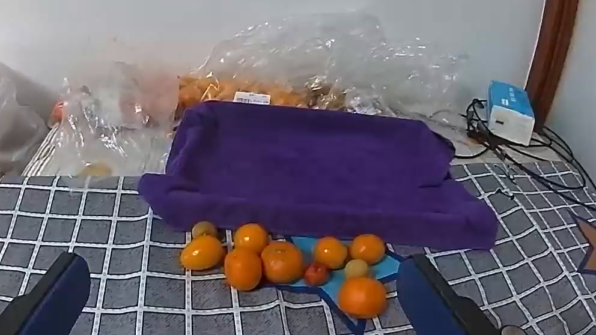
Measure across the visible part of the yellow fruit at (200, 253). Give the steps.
Actual size ≈ 4.2 cm
Opposite edges: (180, 259), (223, 247)
Size in the image = √((223 - 180)² + (259 - 247)²) = 45 px
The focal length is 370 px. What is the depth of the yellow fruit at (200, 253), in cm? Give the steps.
Depth = focal length × actual size / size in the image = 370 × 4.2 / 45 = 34.5 cm
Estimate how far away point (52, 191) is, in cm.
40.4
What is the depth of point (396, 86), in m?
0.578
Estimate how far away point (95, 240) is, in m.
0.365
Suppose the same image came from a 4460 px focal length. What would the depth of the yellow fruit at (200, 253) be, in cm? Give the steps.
Depth = focal length × actual size / size in the image = 4460 × 4.2 / 45 = 416.3 cm
